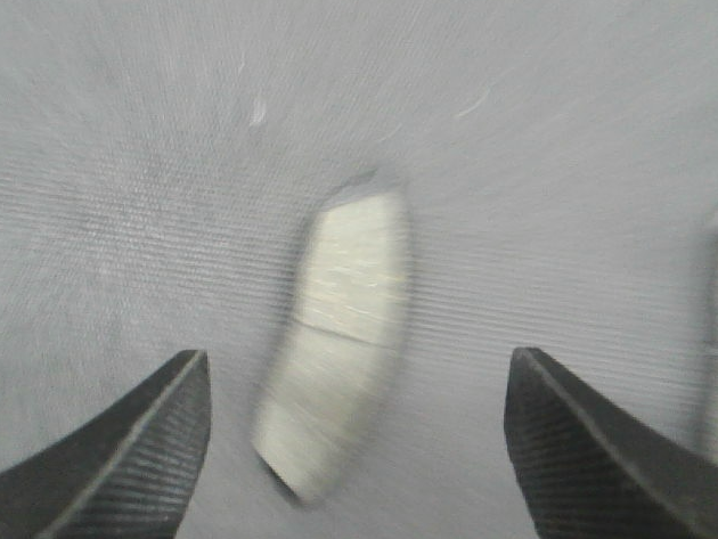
### So how far away from us is the spot at (x=492, y=364) in this picture in cm? Leave out the unit.
21.4

### the depth at the spot at (x=129, y=119) in cm? Leave out the unit.
21.3

### From this vantage point, how far off is the spot at (x=394, y=119) in cm? Leave out the unit.
21.1

